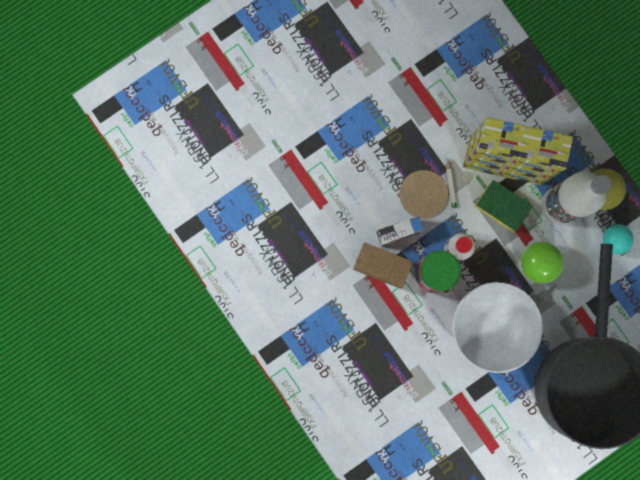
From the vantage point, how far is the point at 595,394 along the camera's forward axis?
205.4 cm

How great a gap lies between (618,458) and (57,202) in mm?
1517

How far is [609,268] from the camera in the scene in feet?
6.37

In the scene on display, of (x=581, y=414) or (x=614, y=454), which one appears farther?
(x=614, y=454)

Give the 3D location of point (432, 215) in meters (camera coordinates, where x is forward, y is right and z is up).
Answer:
(2.082, 0.215, 0.047)

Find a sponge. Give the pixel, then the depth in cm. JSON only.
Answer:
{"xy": [503, 206], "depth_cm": 206.0}

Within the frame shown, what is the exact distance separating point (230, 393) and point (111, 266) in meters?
0.43

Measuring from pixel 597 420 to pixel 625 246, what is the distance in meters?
0.33

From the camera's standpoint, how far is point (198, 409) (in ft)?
8.74

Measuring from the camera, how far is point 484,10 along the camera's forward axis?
2120mm

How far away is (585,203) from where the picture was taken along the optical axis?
1.87m

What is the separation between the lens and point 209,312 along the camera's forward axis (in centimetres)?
268.4

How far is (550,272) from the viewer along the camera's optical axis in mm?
2010

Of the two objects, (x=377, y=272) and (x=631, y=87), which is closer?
(x=377, y=272)

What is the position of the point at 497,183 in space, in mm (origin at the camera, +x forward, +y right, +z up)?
(2064, 336, 107)

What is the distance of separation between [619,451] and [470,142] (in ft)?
3.38

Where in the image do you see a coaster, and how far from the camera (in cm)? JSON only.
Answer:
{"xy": [423, 194], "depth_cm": 208.5}

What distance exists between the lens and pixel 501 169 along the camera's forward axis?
202.0 cm
